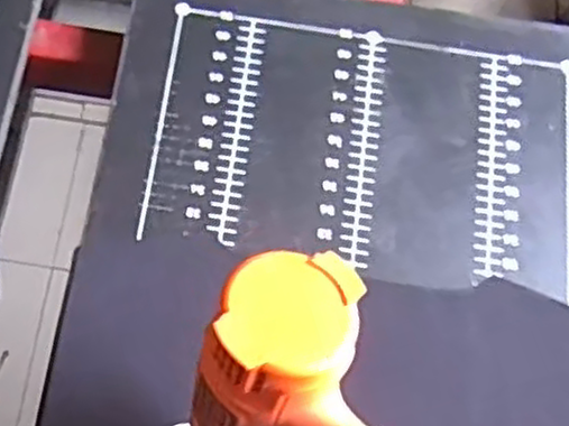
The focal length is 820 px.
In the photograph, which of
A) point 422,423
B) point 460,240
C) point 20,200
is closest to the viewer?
point 422,423

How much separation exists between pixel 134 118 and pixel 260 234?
139 mm

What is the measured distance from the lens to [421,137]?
0.67 meters

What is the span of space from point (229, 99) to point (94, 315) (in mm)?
208

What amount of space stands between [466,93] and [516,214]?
108mm

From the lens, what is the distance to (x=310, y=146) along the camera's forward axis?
656 millimetres

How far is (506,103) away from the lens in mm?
703

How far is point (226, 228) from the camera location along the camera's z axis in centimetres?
61.9

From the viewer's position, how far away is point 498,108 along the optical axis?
701mm

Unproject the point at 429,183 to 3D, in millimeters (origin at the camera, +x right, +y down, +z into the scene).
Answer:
(109, -22, 661)

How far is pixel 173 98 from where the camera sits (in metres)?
0.66

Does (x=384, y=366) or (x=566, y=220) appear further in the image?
(x=566, y=220)

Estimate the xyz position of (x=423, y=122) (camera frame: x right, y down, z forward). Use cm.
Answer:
(10.8, -7.1, 68.0)

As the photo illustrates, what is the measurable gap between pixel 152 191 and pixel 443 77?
25.9 cm

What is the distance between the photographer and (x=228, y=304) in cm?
34.6

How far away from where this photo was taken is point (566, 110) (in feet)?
2.32

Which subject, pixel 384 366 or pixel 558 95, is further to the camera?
pixel 558 95

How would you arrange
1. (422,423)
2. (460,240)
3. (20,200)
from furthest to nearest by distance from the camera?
(20,200) → (460,240) → (422,423)

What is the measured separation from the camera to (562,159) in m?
0.68

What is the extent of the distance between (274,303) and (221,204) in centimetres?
28.6

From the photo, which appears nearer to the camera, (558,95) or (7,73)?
(7,73)

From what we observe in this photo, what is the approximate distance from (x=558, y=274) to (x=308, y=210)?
0.626 ft

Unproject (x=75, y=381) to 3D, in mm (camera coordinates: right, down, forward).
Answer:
(-145, 118, 554)
